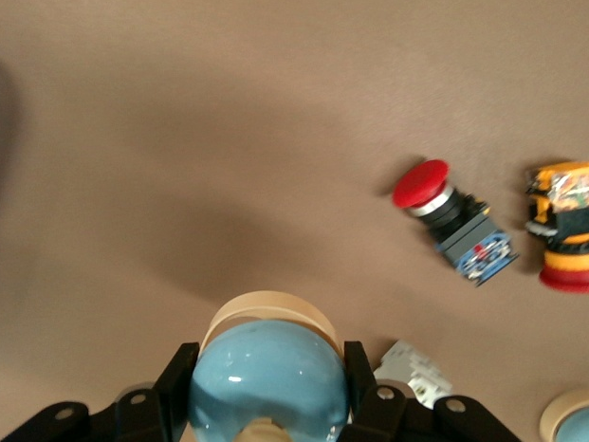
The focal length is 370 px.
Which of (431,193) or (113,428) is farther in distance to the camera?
(431,193)

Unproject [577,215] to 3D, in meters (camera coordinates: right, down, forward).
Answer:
(0.164, -0.003, 0.211)

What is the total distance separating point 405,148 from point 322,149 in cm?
5.3

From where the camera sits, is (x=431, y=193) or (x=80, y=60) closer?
(x=431, y=193)

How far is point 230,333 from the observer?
0.419 feet

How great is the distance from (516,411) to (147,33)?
375 millimetres

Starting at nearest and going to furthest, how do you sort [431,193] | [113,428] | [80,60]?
[113,428]
[431,193]
[80,60]

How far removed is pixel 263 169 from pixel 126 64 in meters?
0.11

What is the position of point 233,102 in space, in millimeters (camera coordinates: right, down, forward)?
(-38, -74, 230)

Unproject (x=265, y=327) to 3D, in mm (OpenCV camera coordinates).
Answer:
(-10, 37, 126)

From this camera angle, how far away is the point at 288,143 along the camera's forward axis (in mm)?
235

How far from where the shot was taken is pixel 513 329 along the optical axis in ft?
0.86

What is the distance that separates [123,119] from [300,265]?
150 mm

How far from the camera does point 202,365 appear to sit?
0.412 feet

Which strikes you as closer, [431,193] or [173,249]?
[431,193]

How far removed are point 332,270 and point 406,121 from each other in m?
0.11

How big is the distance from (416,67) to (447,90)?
23 millimetres

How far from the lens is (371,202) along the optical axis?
0.794ft

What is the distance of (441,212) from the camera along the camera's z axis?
8.31 inches

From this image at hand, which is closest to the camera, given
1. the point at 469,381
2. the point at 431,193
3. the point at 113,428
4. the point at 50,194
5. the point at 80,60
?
the point at 113,428

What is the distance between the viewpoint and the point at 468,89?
8.69 inches

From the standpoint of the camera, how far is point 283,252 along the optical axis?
0.833 feet

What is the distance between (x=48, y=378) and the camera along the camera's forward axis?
0.967 feet
